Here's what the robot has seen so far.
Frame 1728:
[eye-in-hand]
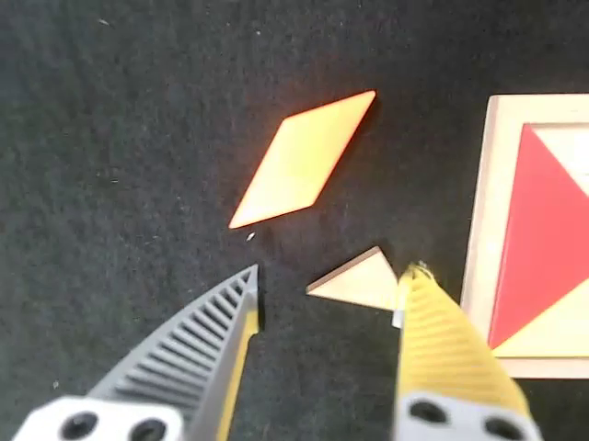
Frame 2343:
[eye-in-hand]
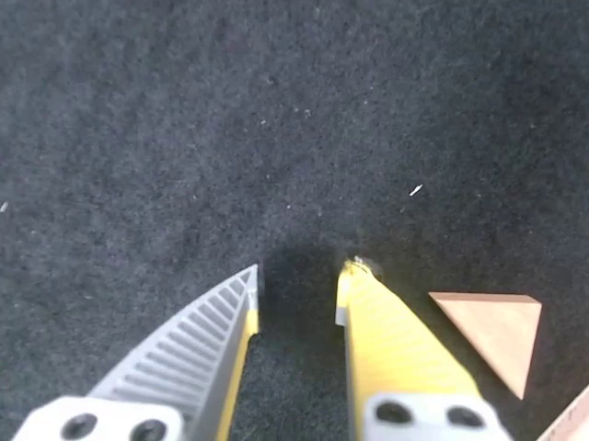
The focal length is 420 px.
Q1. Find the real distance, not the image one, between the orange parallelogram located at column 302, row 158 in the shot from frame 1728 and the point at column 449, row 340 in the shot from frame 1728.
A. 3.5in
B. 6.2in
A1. A.

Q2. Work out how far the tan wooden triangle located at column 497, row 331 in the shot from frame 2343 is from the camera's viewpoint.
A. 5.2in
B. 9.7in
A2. A.

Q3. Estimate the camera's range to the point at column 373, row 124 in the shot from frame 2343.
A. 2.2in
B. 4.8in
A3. B.

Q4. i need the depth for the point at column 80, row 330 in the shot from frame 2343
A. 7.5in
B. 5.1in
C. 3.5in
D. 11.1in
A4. B.

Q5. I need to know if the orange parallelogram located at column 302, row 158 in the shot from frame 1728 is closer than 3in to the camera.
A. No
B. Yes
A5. A.

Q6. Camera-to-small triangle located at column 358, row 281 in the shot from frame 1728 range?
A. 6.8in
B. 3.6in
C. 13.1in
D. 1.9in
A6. A.

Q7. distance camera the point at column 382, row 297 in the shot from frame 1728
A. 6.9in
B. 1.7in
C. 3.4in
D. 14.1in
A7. A.

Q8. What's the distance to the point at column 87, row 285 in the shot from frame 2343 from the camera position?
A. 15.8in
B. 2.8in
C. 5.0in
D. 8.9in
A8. C.

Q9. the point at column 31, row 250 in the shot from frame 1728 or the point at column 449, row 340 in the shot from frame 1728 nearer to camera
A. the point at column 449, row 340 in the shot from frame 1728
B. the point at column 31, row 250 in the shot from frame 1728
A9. A.

